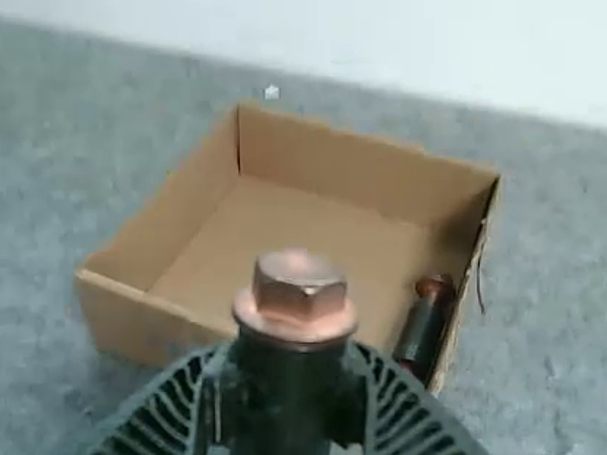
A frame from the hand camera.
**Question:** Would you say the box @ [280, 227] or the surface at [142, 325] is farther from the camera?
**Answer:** box @ [280, 227]

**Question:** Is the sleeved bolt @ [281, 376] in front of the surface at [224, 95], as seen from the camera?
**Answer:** yes

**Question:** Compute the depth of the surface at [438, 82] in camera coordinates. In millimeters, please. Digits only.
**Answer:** 474

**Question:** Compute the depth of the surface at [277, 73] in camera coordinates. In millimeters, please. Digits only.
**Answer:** 505

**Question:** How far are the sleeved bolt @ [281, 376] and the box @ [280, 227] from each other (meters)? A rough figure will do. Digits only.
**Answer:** 0.27

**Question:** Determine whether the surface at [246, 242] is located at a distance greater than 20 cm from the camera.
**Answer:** yes

